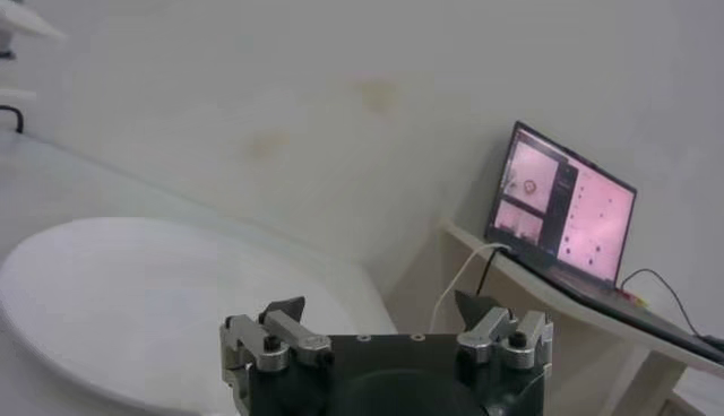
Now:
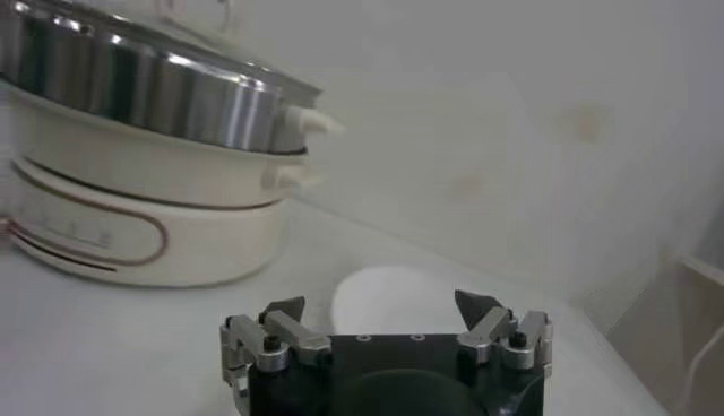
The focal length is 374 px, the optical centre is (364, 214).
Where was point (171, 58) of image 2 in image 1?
out of view
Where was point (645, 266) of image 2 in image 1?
[419, 231]
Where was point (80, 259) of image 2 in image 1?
out of view
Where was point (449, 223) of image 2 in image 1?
[243, 184]
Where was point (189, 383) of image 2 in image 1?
out of view
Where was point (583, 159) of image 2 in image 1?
[371, 130]
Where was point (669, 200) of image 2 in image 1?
[437, 174]
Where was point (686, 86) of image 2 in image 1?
[451, 76]
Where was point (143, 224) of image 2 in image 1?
out of view
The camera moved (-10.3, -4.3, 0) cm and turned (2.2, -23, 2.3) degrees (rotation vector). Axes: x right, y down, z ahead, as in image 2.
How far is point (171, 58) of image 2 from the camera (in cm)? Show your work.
Same point in image 1: out of view, so can't triangulate
Depth: about 27.3 cm
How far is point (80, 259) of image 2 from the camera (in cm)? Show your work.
Same point in image 1: out of view, so can't triangulate
Depth: about 32.1 cm
